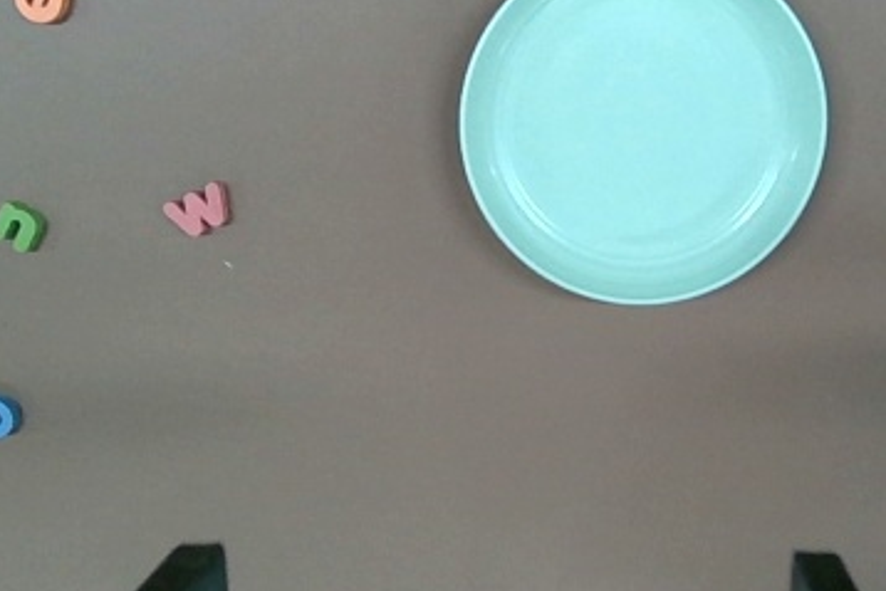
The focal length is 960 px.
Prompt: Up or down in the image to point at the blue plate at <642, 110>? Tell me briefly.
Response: Direction: up.

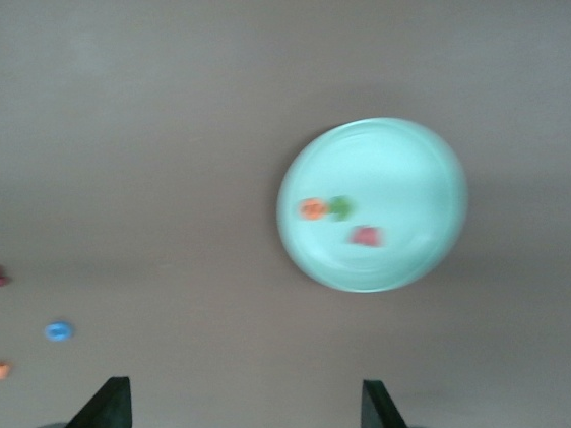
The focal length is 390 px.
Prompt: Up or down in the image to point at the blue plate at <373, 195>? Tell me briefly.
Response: Direction: up.

